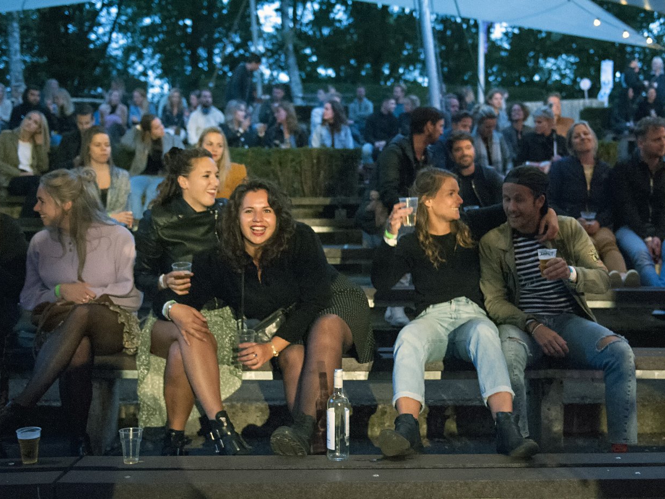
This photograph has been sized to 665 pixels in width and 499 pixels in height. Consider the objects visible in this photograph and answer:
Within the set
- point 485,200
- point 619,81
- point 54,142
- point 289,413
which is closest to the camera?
point 289,413

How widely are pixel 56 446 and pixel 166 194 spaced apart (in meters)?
1.53

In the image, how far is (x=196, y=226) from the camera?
16.3ft

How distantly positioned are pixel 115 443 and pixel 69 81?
75.0 ft

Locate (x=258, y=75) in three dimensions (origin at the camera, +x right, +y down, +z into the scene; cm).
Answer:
(-144, -338, 1672)

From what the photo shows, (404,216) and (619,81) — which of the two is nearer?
(404,216)

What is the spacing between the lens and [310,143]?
37.5 ft

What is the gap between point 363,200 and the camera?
694 cm

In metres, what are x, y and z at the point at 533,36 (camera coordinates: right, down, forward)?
(7.60, -8.06, 32.75)

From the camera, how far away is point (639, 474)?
11.7 feet

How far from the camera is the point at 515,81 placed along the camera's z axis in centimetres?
3324

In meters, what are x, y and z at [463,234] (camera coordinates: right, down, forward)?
(0.72, -0.08, 4.74)

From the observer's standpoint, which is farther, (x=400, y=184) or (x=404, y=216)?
(x=400, y=184)

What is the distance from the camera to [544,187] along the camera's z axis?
473cm

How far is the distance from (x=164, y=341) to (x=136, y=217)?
3688mm

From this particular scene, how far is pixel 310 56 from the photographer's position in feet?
101

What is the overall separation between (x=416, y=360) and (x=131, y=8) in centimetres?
2795

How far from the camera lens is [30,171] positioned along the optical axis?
8365 millimetres

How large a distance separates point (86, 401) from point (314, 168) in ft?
17.7

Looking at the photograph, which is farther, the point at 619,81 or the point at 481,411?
the point at 619,81

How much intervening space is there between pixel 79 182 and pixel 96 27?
24.1 metres

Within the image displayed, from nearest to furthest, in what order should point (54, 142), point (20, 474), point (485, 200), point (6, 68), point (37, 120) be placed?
point (20, 474) < point (485, 200) < point (37, 120) < point (54, 142) < point (6, 68)

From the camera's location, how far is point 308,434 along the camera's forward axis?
3.86 m
